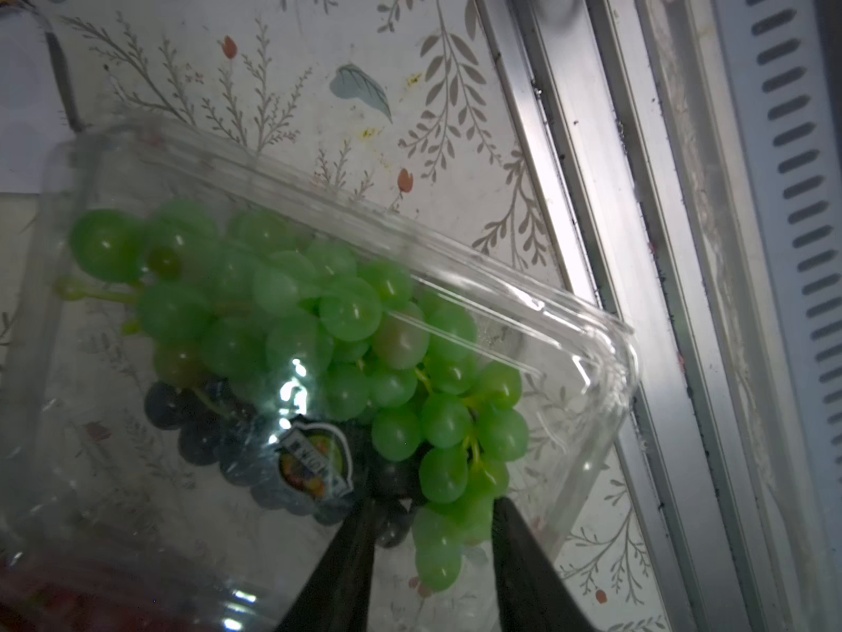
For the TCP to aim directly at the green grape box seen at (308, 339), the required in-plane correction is 3.6 cm left and 3.6 cm up.
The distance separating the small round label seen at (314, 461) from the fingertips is 4.8 cm.
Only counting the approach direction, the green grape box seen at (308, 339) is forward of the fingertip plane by 2.6 cm.
